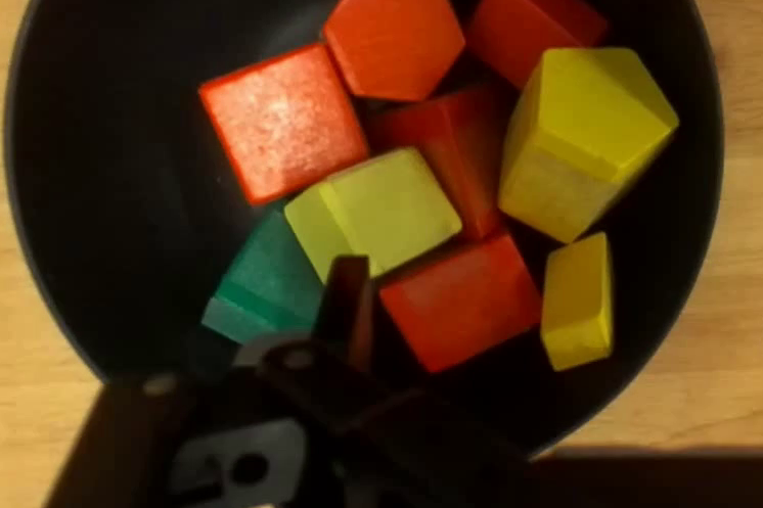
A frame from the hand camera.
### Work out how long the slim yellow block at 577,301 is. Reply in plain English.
Somewhere around 34 mm.

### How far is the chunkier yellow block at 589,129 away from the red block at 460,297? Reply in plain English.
They're about 61 mm apart.

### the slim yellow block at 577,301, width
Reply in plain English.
About 20 mm across.

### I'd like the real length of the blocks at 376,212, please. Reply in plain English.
I'd say 41 mm.

